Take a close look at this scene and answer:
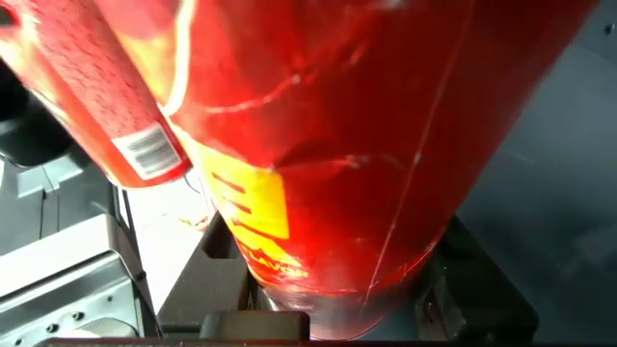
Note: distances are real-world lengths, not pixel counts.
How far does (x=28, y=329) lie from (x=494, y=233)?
437 mm

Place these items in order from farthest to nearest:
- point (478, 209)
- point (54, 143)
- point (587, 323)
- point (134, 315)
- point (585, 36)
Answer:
1. point (54, 143)
2. point (134, 315)
3. point (585, 36)
4. point (478, 209)
5. point (587, 323)

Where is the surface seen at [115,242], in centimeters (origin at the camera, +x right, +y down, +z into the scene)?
(-21.6, 7.5, 34.5)

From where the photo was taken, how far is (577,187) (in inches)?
7.26

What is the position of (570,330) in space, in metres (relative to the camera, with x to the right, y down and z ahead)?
(0.124, 0.074, 0.149)

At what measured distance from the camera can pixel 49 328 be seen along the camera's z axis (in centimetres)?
31.8

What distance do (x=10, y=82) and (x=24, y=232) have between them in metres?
0.168

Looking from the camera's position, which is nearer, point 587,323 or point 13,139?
point 587,323

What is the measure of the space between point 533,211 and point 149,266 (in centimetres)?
37.1

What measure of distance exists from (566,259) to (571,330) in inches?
1.40

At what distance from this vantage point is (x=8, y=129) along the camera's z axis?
34.9 centimetres

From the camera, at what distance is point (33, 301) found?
1.045 feet

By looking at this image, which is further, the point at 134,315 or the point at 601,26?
the point at 134,315

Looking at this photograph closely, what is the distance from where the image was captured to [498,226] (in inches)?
7.14

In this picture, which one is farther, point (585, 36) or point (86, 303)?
point (86, 303)

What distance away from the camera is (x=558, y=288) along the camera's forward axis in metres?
0.159

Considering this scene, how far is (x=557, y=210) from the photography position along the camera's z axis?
7.08 inches

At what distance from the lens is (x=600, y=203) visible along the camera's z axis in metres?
0.177

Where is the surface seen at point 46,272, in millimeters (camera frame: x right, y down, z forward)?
(-273, 101, 320)

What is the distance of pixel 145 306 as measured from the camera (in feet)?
1.078

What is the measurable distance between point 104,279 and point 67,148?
0.600ft

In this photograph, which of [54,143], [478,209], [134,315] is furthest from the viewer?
[54,143]

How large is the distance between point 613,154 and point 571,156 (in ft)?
0.071
